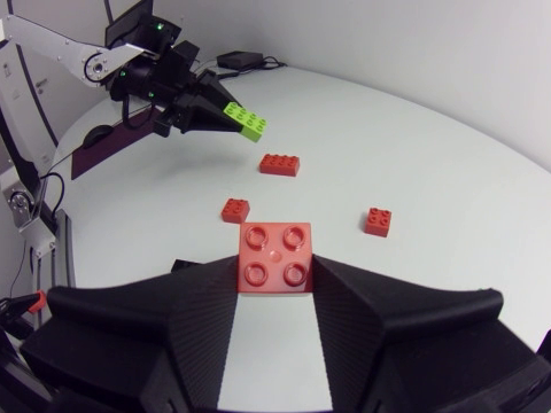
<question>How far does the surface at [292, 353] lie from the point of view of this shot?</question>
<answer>Around 23.8 centimetres.</answer>
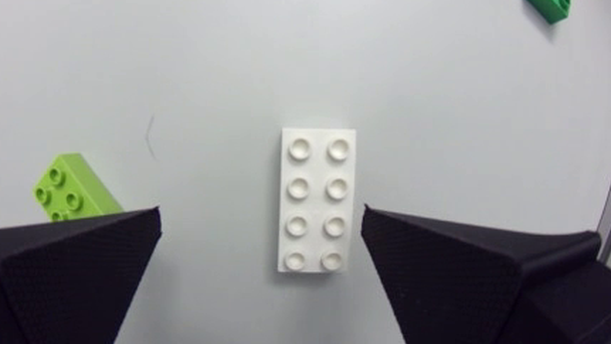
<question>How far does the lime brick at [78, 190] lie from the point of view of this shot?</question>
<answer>Around 12.8 centimetres.</answer>
